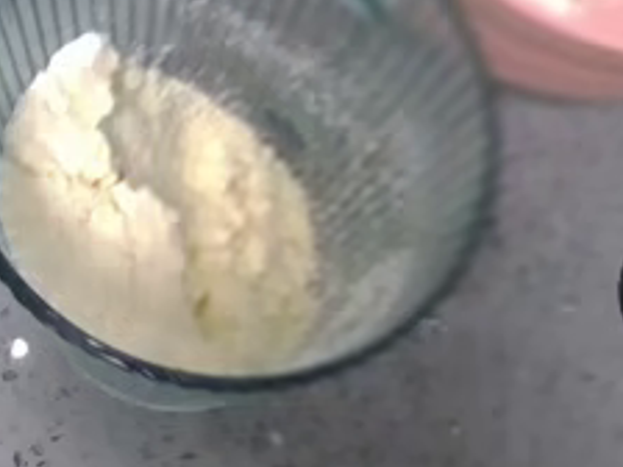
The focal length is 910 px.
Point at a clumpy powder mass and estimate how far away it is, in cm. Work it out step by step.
Pixel: (154, 209)
Edge pixels: (11, 123), (310, 322)
Size in pixels = √((310 − 11)² + (322 − 123)²) = 359 px
Physical size ≈ 6.4 cm
Depth = focal length × physical size / size in pixels = 910 × 6.4 / 359 = 16.2 cm
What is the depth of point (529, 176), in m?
0.26
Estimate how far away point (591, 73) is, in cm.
20.9
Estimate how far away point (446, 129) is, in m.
0.15
